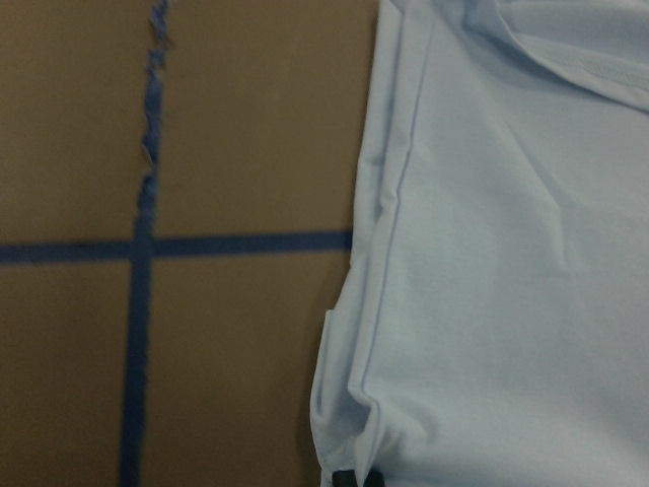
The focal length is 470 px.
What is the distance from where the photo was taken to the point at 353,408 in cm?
18.9

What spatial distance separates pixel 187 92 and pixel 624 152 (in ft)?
0.757

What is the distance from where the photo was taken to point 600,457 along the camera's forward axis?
0.203 meters

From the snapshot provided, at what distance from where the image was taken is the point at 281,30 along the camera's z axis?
0.827 feet

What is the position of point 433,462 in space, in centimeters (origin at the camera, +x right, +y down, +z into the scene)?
(4.3, 8.5, 18.7)

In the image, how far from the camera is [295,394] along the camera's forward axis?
0.200m

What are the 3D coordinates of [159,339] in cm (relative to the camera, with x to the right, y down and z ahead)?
(-7.0, 4.0, 20.1)

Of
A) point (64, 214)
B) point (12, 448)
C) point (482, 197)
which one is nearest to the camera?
point (12, 448)

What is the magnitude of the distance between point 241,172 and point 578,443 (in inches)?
7.63

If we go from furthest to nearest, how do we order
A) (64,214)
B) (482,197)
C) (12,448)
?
(482,197), (64,214), (12,448)

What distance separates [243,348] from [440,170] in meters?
0.127

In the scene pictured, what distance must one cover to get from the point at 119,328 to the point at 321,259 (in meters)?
0.092

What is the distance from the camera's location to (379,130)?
0.238 meters

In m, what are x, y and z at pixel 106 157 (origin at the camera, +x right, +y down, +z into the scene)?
(-0.102, -0.042, 0.221)

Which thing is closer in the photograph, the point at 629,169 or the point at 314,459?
the point at 314,459

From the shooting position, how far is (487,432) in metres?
0.196

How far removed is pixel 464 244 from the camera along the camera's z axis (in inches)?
8.90

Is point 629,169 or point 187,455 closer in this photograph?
point 187,455

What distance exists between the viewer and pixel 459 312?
21.6 cm

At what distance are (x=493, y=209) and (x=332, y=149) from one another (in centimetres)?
8.5

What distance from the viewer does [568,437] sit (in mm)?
204

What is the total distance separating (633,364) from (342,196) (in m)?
0.156

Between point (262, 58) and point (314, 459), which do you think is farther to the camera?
point (262, 58)
